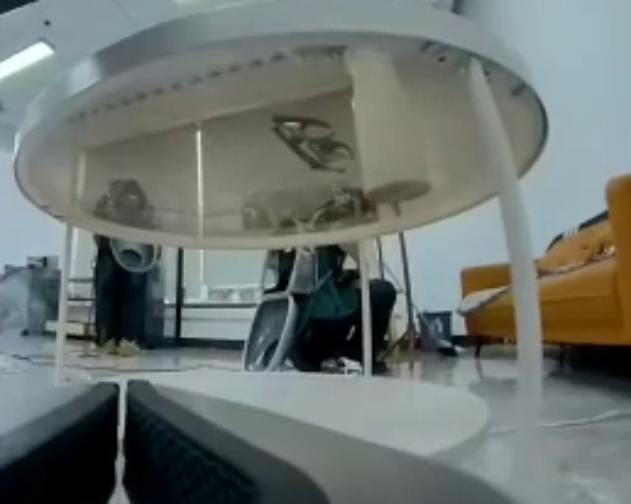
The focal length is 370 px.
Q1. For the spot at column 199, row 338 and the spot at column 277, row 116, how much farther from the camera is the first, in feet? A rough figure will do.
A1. about 10 ft

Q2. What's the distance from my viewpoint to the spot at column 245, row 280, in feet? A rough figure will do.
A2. about 12 ft

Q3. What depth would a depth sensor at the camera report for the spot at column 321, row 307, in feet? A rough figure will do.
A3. about 6 ft

